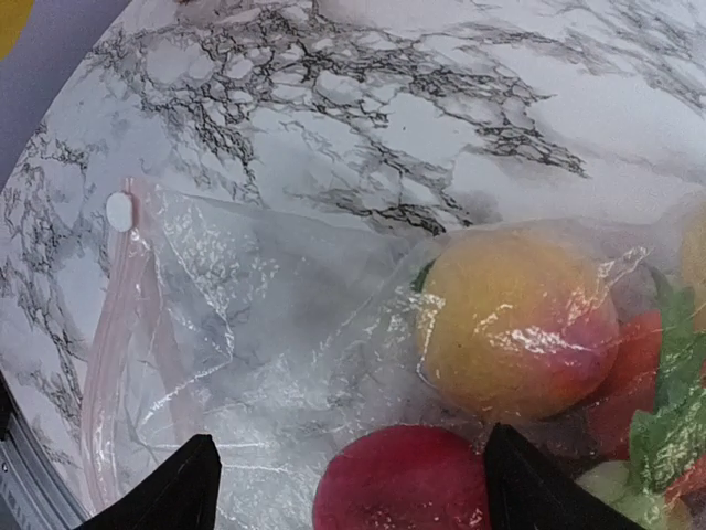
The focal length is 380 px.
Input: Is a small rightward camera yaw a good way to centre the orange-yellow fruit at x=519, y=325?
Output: Yes.
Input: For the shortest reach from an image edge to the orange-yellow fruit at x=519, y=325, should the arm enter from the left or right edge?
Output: Right.
